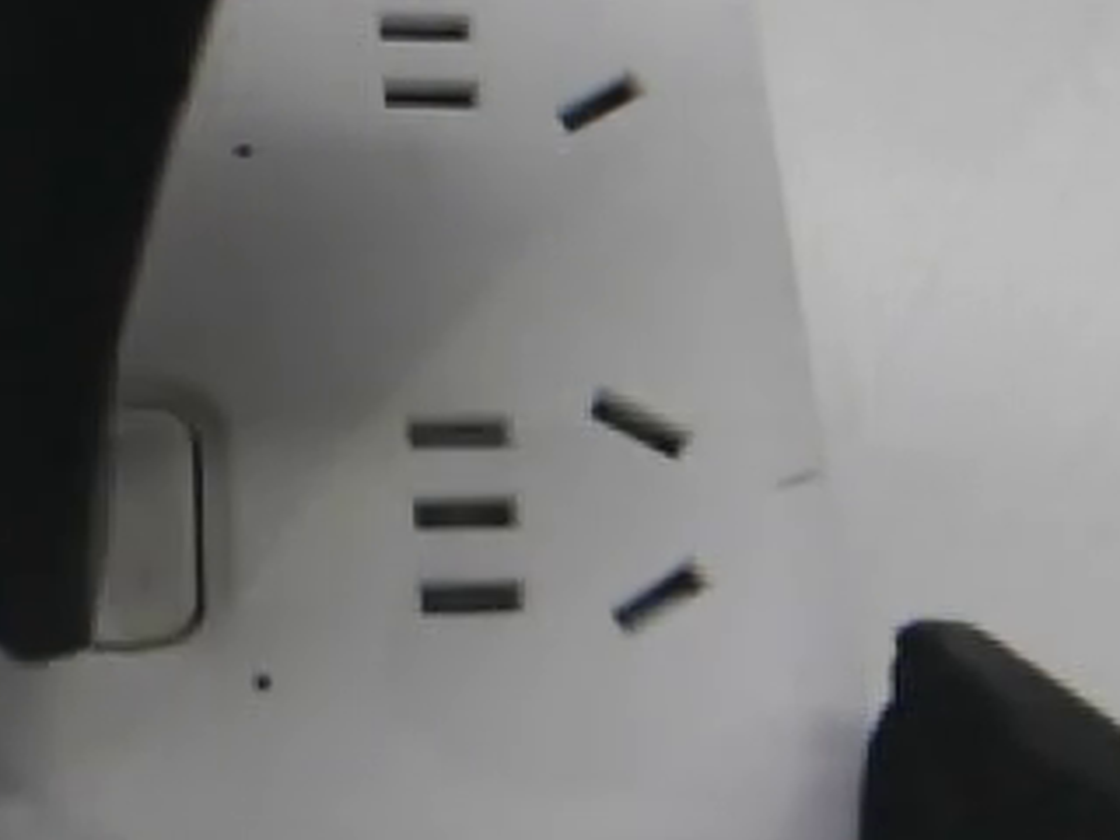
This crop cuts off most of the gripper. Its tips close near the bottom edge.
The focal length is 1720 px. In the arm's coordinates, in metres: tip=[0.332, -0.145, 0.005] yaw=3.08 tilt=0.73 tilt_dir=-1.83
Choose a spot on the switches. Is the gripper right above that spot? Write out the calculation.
Switches: at (148, 523)
Spot straight below the gripper: (403, 819)
Gap right in the image ≈ -0.018 m
Gap up in the image ≈ 0.020 m
Image right, in the arm's axes = (cos(yaw), sin(yaw)) = (cos(3.08), sin(3.08)) = (-0.998, 0.062)
Image up, in the arm's axes = (-sin(yaw), cos(yaw)) = (-0.062, -0.998)
Move = gap right · image right + gap up · image up = -0.018 · (-0.998, 0.062) + 0.020 · (-0.062, -0.998) = (0.017, -0.021) m
Goal = tip + move = (0.332, -0.145) + (0.017, -0.021) = (0.349, -0.166) m
Distance to move = √(0.017² + (-0.021)²) = 0.027 m
Lined up (within 0.02 m)? 0.027 ≥ 0.02, so no
